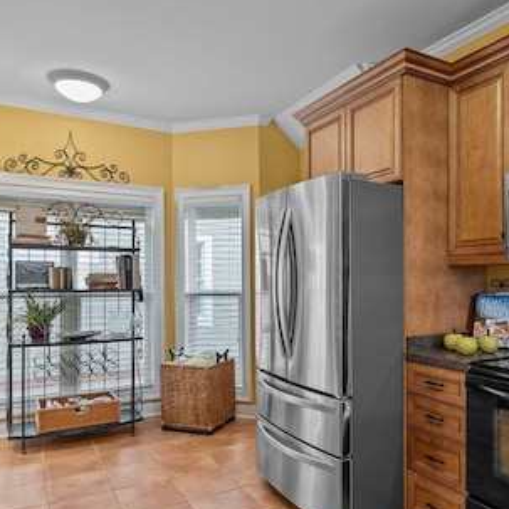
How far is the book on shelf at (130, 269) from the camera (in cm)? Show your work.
Edges: (126, 253), (130, 290)
Actual span ≈ 30.5 cm
Apparent span = √((130 - 126)² + (290 - 253)²) = 37 px
Focal length ≈ 500 px
Distance from the camera = focal length × actual span / apparent span = 500 × 30.5 / 37 = 412.2 cm
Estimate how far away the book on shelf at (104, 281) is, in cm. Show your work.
Edges: (85, 281), (119, 281)
Actual span ≈ 28.0 cm
Apparent span = 119 - 85 = 34 px
Distance from the camera = focal length × actual span / apparent span = 500 × 28.0 / 34 = 411.8 cm
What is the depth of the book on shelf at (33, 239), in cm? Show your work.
Edges: (12, 239), (50, 240)
Actual span ≈ 28.6 cm
Apparent span = √((50 - 12)² + (240 - 239)²) = 38 px
Distance from the camera = focal length × actual span / apparent span = 500 × 28.6 / 38 = 376.3 cm
